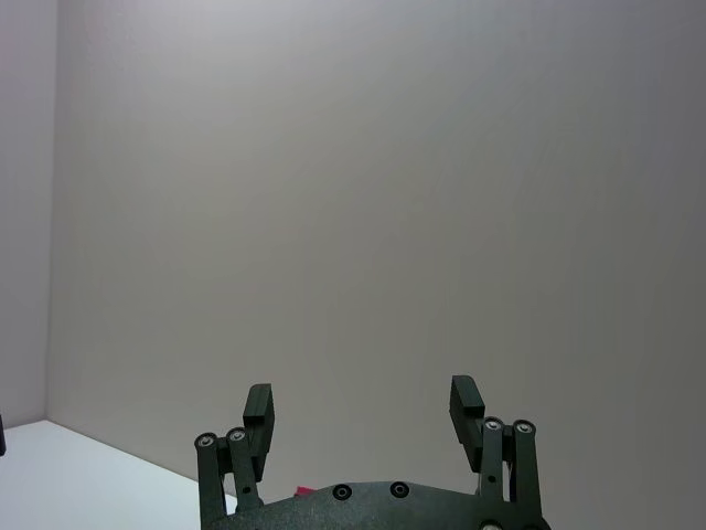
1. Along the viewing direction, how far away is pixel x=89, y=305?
Pixel x=89, y=305 sits about 0.702 m away.
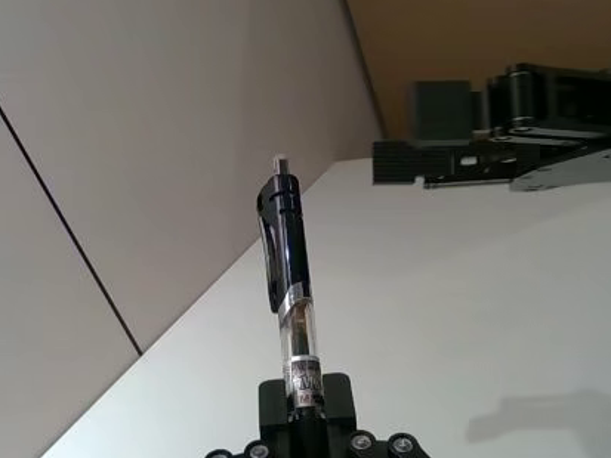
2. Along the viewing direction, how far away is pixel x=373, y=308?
Pixel x=373, y=308 sits about 0.525 m away.
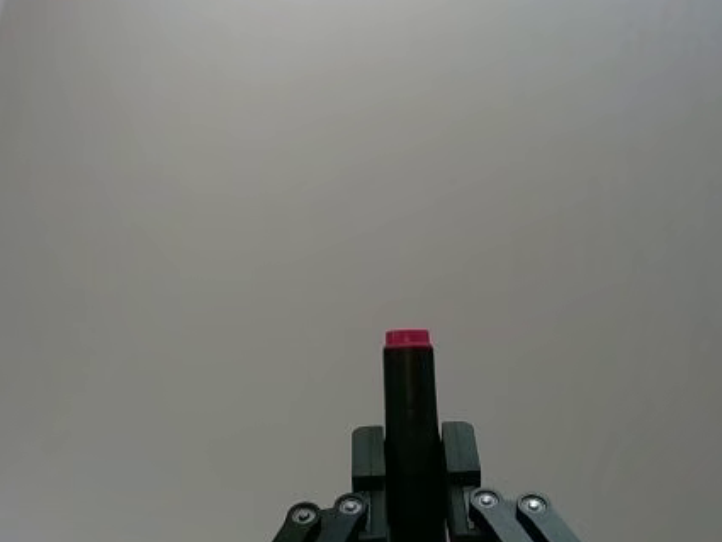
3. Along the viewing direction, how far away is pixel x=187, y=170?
Pixel x=187, y=170 sits about 0.592 m away.
